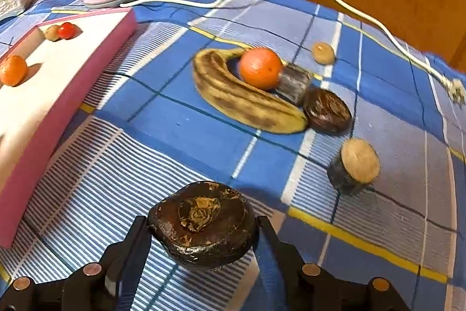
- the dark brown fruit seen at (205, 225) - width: 0.04m
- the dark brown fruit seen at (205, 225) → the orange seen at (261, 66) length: 0.15m
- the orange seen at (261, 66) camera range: 0.20m
